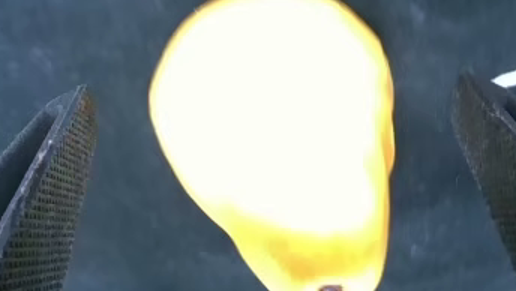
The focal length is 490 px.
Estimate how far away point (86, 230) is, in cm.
19.1
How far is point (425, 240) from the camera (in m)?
0.193
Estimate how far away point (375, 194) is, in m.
0.100
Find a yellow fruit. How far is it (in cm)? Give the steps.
Pixel: (270, 86)
Edge pixels: (196, 12), (386, 241)
Span in the image = √((386 - 196)² + (241 - 12)²) = 298 px
True span ≈ 7.1 cm
Depth = focal length × true span / span in the image = 490 × 7.1 / 298 = 11.7 cm
